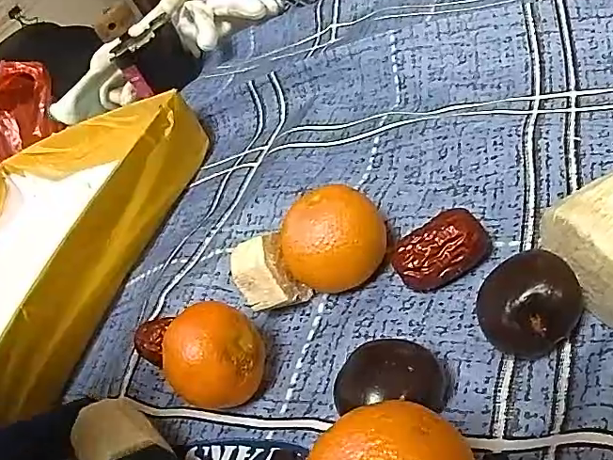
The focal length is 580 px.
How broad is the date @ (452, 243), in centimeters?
roughly 1.9cm
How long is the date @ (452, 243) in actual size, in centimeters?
roughly 2.9cm
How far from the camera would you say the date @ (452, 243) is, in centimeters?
roughly 17.0cm
